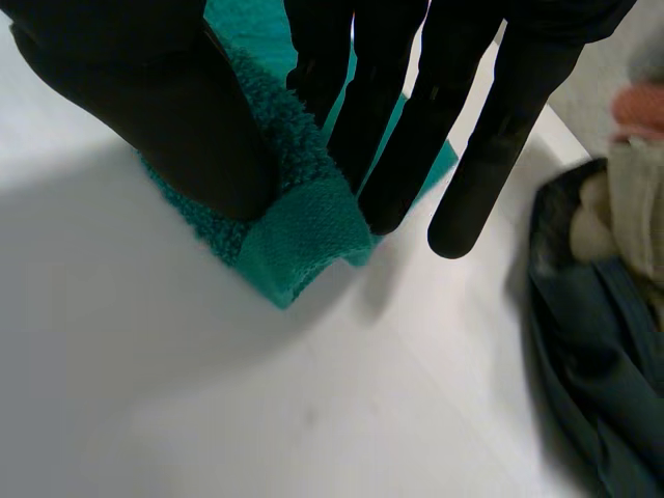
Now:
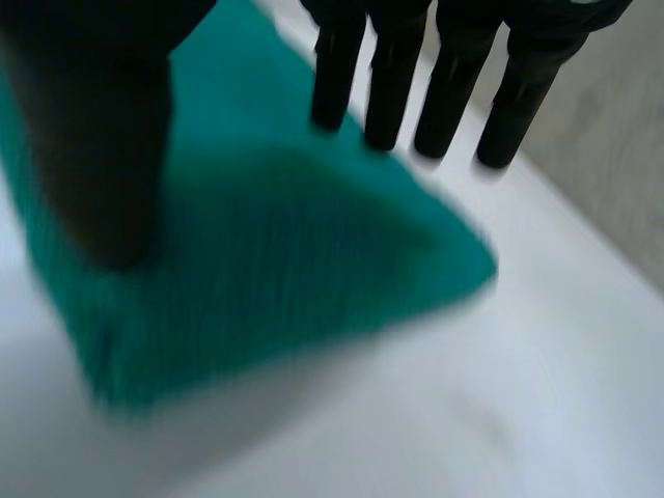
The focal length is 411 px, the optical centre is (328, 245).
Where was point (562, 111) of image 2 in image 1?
out of view
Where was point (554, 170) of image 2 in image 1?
out of view
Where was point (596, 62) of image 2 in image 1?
out of view
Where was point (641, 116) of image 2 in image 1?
out of view
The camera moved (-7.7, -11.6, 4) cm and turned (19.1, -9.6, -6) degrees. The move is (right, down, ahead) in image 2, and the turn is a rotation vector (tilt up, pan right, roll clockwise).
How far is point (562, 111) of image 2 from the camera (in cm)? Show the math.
Same point in image 1: out of view, so can't triangulate
Estimated depth ~ 59.2 cm
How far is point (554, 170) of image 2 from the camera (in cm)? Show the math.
Same point in image 1: out of view, so can't triangulate
Estimated depth ~ 60.7 cm
